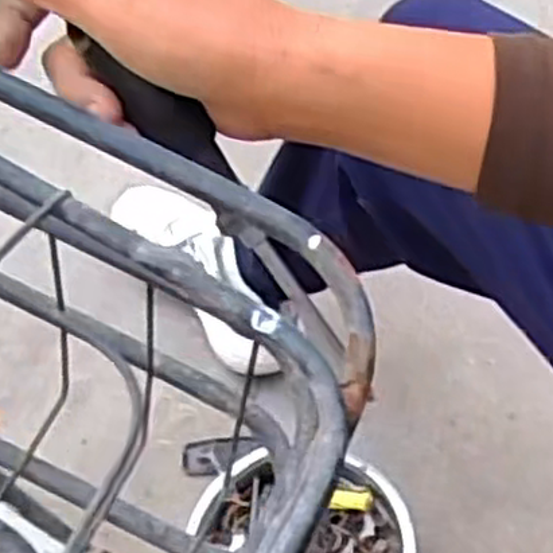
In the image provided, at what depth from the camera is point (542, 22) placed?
121.2 cm

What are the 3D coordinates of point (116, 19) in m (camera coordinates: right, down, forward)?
(-0.055, -0.088, 0.315)

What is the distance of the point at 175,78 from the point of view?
0.33 metres

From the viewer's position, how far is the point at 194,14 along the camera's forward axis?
0.32 metres

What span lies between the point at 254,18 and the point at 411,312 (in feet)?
2.06

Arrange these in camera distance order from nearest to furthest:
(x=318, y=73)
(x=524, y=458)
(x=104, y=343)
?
(x=318, y=73) < (x=104, y=343) < (x=524, y=458)

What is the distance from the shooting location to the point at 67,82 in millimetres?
352

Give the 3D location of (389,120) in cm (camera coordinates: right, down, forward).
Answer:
(4.2, -5.8, 33.5)

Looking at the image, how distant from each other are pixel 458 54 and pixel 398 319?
60.0cm

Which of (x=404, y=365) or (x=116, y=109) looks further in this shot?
(x=404, y=365)

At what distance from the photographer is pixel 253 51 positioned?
1.048 ft

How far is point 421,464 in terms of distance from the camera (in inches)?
33.70

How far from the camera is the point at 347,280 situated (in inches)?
10.95

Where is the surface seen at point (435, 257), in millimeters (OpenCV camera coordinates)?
(104, -13, 593)

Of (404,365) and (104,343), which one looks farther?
(404,365)

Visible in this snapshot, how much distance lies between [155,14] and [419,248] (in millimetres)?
316

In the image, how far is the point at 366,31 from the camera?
328mm

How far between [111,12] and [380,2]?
0.91 meters

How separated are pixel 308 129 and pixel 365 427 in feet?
1.83

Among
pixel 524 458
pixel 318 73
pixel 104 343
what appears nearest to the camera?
pixel 318 73

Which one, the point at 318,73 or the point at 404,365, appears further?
the point at 404,365

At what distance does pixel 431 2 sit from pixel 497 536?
19.75 inches

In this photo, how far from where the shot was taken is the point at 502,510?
836mm
